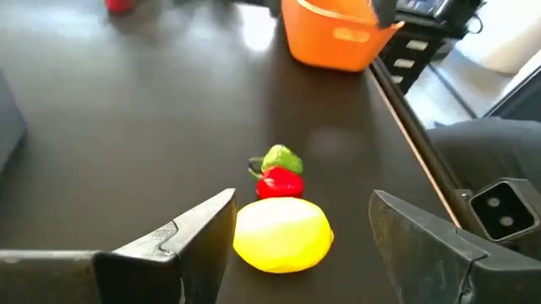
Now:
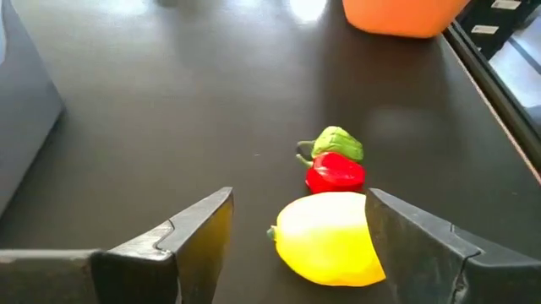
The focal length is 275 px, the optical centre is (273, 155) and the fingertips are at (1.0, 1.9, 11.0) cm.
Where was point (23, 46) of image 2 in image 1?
out of view
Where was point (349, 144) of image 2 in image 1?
[291, 160]
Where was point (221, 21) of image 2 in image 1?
[179, 51]
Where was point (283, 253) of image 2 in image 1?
[237, 247]
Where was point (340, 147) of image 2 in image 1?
[284, 162]
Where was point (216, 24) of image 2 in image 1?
[174, 53]
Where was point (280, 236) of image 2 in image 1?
[236, 233]
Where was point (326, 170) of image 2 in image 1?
[273, 181]
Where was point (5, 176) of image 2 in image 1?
out of view
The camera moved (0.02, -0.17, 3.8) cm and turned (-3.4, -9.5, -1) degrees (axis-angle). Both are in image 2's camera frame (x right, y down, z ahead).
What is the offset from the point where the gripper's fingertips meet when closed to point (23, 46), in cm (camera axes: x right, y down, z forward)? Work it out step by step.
Match in image 1: out of view, so can't triangulate
Depth ≈ 16.8 cm
Right of the camera ≈ -15.5 cm
Down from the camera ≈ -6.8 cm
From the fingertips = (right, down, depth) - fingertips = (-15.5, -6.8, 16.8) - (1.0, 1.9, 11.0) = (-16.5, -8.7, 5.8) cm
If I closed now, would that point be between the fingertips? no
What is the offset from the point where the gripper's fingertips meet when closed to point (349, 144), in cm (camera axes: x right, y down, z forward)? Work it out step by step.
Match in image 1: (291, 160)
Lens distortion: small, but the point shifts too little to triangulate reliably
Depth ≈ 19.9 cm
Right of the camera = (x - centre x) * depth / focal length = (349 - 273) * 19.9 / 275 = 5.5 cm
Down from the camera = (y - centre y) * depth / focal length = (144 - 155) * 19.9 / 275 = -0.8 cm
From the fingertips = (right, down, depth) - fingertips = (5.5, -0.8, 19.9) - (1.0, 1.9, 11.0) = (4.5, -2.7, 8.9) cm
If I closed now, would that point be between the fingertips? no
